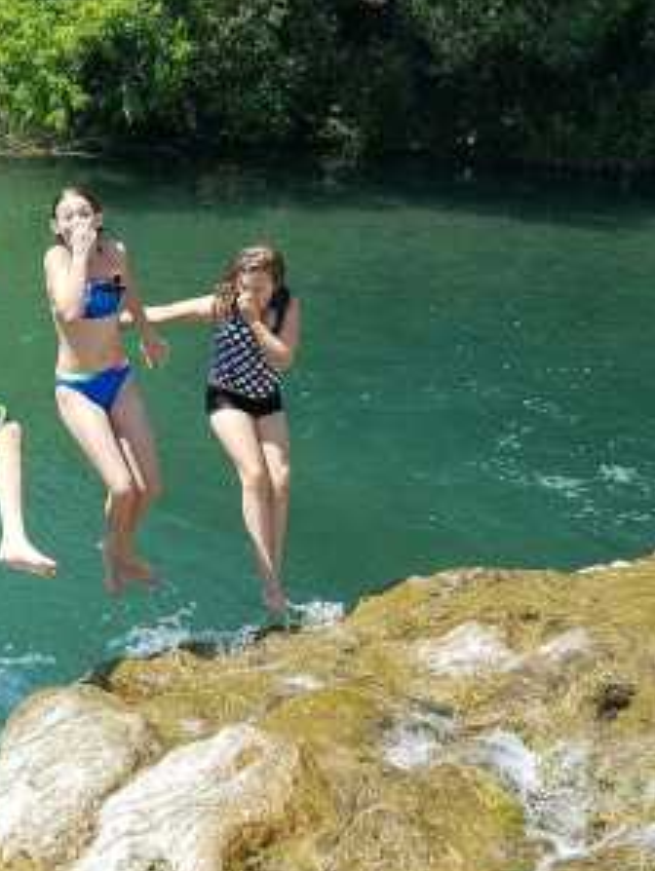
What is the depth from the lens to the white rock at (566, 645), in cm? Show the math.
Edges: (536, 655), (589, 637)
Actual size across the line of sight ≈ 29.4 cm
Apparent size = √((589 − 536)² + (655 − 637)²) = 56 px
Focal length ≈ 1610 px
Depth = focal length × actual size / apparent size = 1610 × 29.4 / 56 = 845.2 cm
